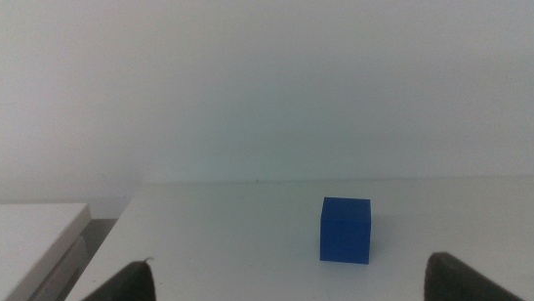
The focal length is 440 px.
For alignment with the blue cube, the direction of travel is right.
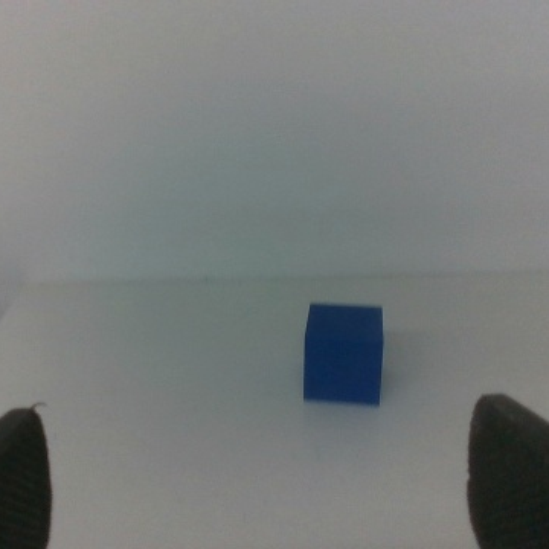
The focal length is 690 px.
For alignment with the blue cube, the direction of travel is right.
